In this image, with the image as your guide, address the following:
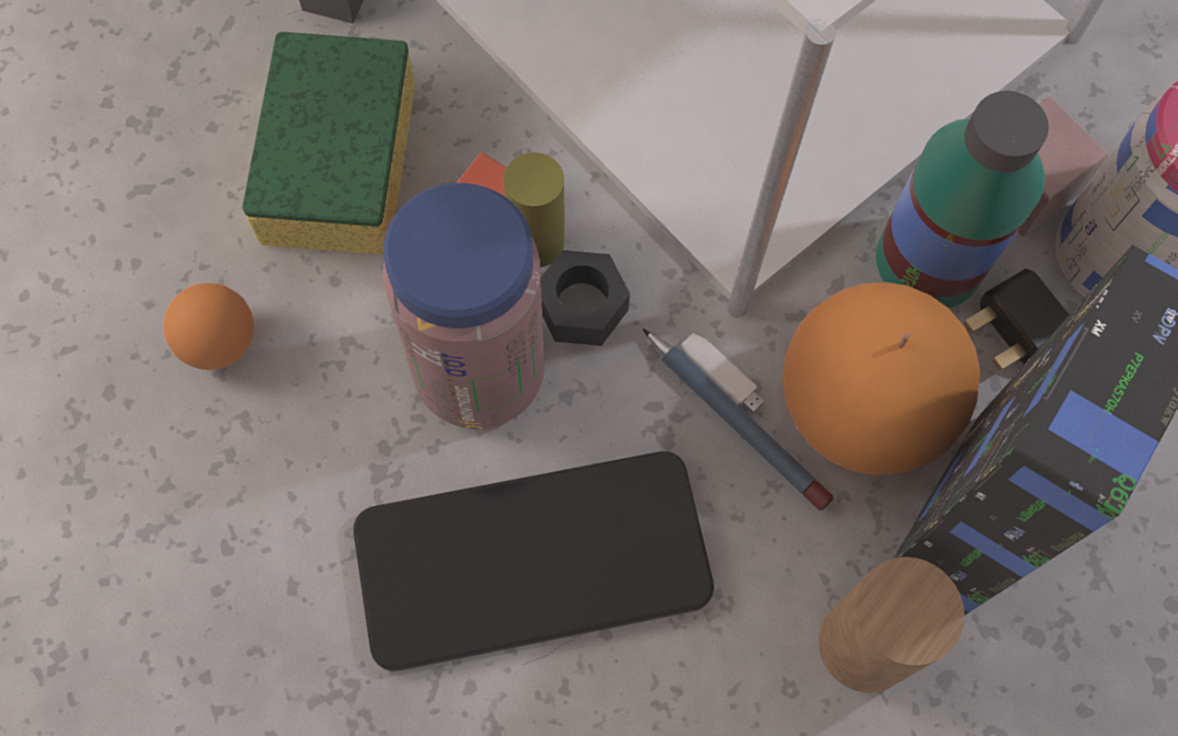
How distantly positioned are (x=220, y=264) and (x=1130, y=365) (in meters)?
0.412

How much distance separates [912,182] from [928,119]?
0.337 ft

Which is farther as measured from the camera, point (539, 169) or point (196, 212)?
point (196, 212)

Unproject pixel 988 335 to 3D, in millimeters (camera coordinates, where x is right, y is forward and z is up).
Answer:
(190, 627, 16)

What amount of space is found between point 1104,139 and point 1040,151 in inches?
2.80

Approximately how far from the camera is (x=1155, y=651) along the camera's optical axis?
574mm

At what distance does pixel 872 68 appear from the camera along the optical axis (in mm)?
671

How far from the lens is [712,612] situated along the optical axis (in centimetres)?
57.8

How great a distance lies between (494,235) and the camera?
495 millimetres

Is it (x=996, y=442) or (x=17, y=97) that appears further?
(x=17, y=97)

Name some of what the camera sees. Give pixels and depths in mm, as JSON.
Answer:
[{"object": "plug", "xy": [1019, 316], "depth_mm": 609}]

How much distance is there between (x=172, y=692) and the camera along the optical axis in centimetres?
56.2

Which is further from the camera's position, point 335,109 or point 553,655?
point 335,109

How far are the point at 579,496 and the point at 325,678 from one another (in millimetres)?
134

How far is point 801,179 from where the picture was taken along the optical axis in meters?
0.647

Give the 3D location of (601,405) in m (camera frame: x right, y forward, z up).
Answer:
(0.006, 0.611, -0.017)

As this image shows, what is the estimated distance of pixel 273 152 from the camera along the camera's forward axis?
615 mm

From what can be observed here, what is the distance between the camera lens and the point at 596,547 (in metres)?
0.579
